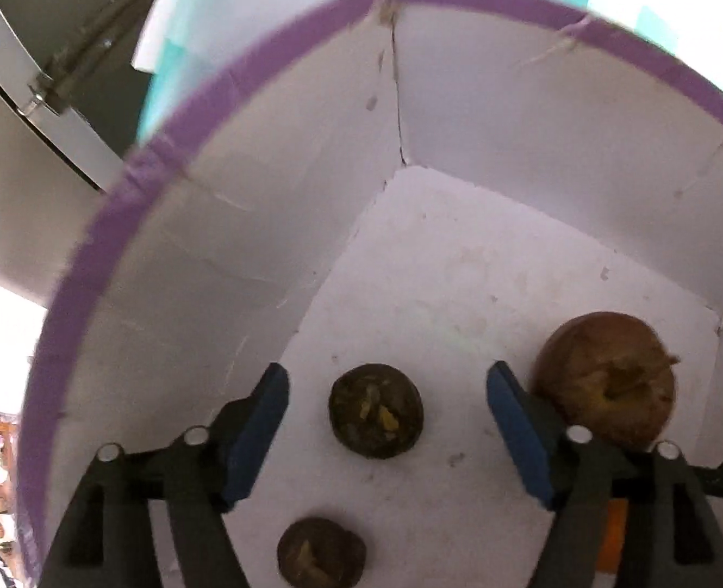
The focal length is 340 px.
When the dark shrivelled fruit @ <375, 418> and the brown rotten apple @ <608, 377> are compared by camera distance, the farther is the dark shrivelled fruit.
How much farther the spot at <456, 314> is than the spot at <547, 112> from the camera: four centimetres.
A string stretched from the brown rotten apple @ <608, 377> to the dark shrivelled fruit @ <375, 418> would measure nine centimetres.
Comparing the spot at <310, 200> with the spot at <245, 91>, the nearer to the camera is the spot at <245, 91>.
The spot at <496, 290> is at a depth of sixteen centimetres.
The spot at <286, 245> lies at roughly thirteen centimetres from the camera.
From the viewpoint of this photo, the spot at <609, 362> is nine centimetres away.
